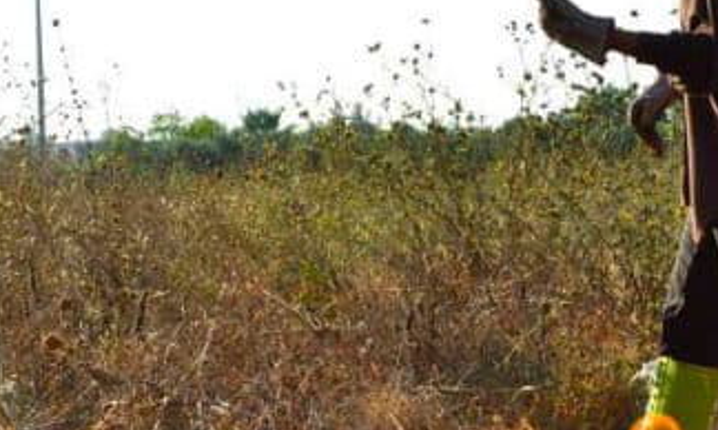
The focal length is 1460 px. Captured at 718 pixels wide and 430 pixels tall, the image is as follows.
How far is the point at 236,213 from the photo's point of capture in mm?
5702

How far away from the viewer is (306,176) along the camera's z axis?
229 inches

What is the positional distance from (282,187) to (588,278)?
1502 millimetres

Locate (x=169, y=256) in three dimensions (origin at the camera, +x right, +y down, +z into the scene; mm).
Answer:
(-674, 146, 5193)

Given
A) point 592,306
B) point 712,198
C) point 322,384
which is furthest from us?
point 592,306

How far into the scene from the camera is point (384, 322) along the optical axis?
447 cm

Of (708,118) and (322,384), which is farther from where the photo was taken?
(322,384)

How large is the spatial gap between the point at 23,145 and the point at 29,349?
168 centimetres

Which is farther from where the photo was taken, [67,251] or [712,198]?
[67,251]

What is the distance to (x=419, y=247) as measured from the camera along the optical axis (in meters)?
4.94

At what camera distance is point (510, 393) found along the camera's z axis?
4.19 meters

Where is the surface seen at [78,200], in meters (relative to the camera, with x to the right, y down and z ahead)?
(-1.02, -0.05, 5.32)

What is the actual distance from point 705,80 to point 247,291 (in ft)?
6.28

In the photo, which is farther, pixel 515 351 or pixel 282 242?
pixel 282 242

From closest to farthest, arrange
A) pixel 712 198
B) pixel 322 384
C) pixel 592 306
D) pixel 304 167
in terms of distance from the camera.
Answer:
1. pixel 712 198
2. pixel 322 384
3. pixel 592 306
4. pixel 304 167

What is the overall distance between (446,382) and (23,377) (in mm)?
1255

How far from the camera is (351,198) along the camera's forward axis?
541cm

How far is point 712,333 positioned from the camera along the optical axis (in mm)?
3390

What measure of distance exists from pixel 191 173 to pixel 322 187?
1.21m

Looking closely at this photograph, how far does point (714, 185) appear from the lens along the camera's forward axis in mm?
3168

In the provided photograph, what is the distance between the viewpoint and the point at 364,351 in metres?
4.02

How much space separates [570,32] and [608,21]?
8cm

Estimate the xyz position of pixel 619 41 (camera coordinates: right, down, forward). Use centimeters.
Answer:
(54, -36, 305)
